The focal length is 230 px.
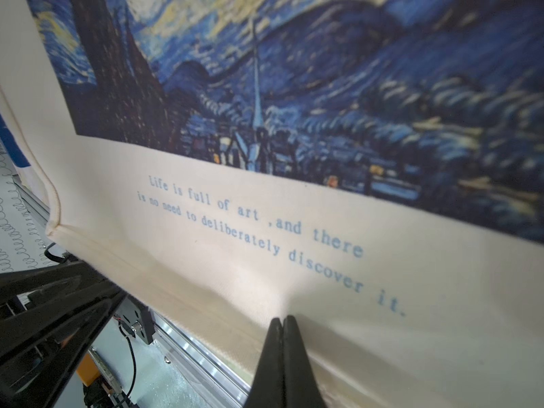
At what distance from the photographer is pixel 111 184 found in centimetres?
13.0

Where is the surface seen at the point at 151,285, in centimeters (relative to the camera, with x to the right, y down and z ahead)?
(-7.2, 4.5, 14.1)

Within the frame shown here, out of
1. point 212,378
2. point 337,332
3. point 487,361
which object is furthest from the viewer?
point 212,378

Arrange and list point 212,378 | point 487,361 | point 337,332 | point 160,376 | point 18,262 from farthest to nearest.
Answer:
point 18,262
point 160,376
point 212,378
point 337,332
point 487,361

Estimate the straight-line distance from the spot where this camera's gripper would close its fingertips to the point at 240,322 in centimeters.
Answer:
3.0

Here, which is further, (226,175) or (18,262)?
(18,262)

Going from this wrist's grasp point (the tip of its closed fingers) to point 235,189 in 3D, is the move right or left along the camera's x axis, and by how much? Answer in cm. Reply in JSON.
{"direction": "left", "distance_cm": 1.7}

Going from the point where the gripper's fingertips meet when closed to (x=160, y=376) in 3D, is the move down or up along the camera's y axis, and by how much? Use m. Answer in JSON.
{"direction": "down", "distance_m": 0.185}

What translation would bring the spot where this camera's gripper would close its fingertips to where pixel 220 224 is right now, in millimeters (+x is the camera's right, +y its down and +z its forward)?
(-26, -41, 1)

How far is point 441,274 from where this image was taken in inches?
2.43

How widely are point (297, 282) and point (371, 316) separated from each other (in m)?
0.03

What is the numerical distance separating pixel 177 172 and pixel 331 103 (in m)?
0.07

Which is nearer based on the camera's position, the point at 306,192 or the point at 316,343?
the point at 306,192

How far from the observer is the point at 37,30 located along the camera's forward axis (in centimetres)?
11.1

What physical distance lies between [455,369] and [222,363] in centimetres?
18.6

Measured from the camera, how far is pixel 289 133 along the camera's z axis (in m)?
0.07

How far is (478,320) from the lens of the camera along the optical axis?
0.202 feet

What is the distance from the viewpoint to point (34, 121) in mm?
148

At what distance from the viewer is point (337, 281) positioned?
0.260 ft

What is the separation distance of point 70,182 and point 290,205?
164 millimetres

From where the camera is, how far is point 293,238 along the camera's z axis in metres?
0.08

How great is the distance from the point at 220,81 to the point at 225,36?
11mm

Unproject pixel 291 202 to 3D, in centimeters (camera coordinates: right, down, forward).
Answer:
(0.7, 0.0, 7.5)

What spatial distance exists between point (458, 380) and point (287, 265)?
62mm

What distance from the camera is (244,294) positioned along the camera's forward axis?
4.29 inches

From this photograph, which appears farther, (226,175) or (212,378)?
(212,378)

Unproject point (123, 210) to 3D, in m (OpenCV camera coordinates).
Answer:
(-0.086, 0.003, 0.135)
